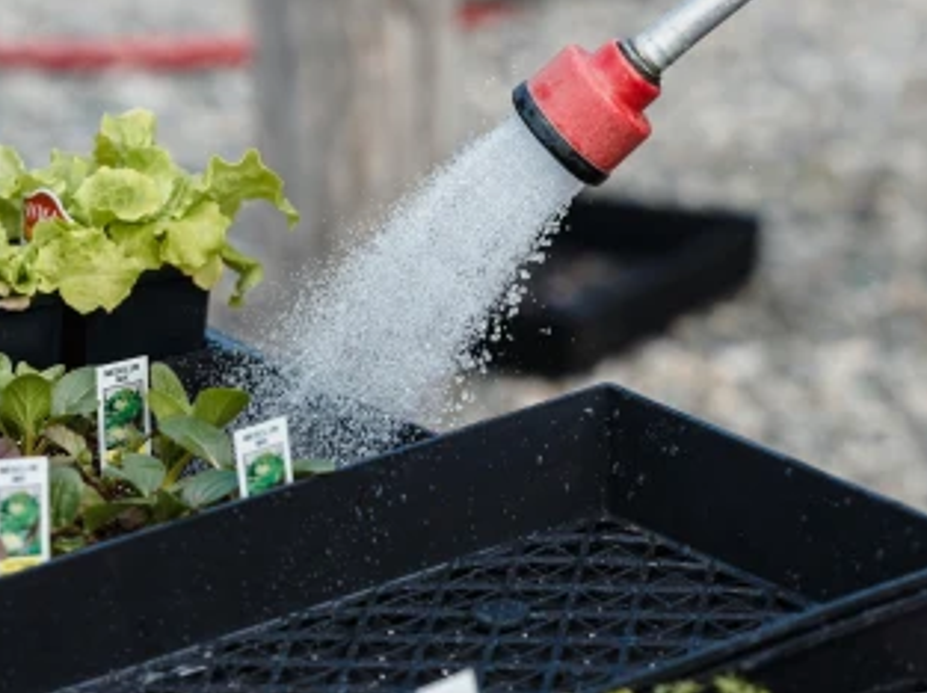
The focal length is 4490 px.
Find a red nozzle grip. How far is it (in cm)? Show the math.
Position in the image: (590, 108)
Endpoints: (540, 72), (641, 143)
Span in pixels = sqrt((641 - 540)^2 + (143 - 72)^2) = 123 px
Real span: about 6.1 cm
Distance = focal length * real span / span in pixels = 4490 * 6.1 / 123 = 222.7 cm
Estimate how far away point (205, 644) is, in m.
2.207
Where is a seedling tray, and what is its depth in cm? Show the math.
Position in the image: (623, 282)
Endpoints: (493, 350), (753, 217)
Span in pixels = sqrt((753 - 493)^2 + (350 - 217)^2) = 292 px
Real span: about 27.8 cm
Distance = focal length * real span / span in pixels = 4490 * 27.8 / 292 = 427.5 cm
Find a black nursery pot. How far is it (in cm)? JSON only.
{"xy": [1, 333], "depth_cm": 239.7}
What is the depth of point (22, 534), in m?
2.211
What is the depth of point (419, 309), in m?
2.295
